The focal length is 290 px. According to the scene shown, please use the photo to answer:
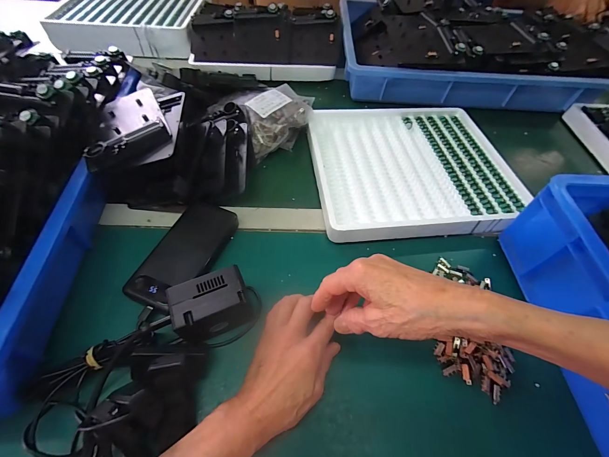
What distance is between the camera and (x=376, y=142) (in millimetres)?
531

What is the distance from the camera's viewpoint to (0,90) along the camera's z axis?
0.380m

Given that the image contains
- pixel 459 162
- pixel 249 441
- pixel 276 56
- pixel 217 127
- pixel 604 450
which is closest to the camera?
pixel 249 441

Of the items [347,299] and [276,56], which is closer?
[347,299]

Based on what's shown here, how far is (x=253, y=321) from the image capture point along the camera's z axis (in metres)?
0.347

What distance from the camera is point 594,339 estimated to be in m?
0.164

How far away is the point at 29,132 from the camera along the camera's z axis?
12.27 inches

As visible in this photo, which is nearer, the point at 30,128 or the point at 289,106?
the point at 30,128

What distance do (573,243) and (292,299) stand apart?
1.015 ft

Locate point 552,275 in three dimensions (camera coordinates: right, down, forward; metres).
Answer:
(0.292, 0.056, 0.336)

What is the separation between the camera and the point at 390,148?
1.717ft

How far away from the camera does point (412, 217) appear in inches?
16.66

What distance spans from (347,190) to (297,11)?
576 millimetres

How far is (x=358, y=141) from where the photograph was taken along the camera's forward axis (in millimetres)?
532

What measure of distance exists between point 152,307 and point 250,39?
605mm

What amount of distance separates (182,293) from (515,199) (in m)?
0.488

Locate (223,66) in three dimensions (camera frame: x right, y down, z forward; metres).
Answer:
(-0.172, -0.344, 0.611)

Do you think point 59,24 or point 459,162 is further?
point 59,24

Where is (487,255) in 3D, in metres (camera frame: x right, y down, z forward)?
(0.269, 0.039, 0.421)

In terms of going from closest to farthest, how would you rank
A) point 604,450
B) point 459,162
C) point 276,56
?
point 604,450, point 459,162, point 276,56

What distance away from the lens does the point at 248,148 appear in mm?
453

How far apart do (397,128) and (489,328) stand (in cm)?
45.9

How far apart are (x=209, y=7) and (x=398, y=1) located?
0.485 m
